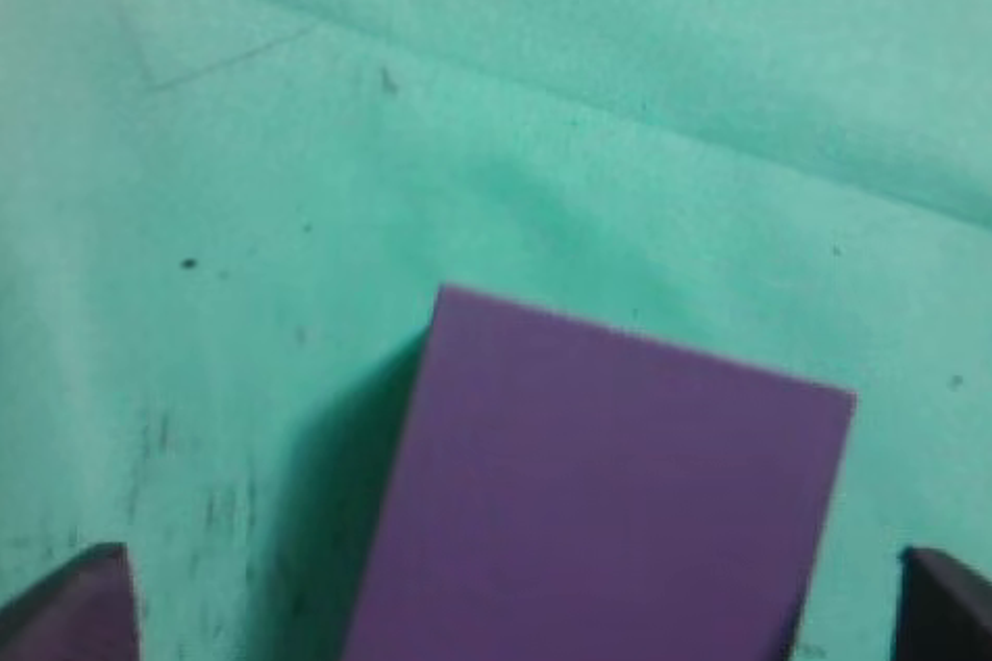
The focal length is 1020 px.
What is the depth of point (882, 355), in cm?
19.3
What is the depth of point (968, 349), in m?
0.193
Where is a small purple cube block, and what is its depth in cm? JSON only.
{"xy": [594, 570], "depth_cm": 13.5}
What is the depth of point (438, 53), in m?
0.197
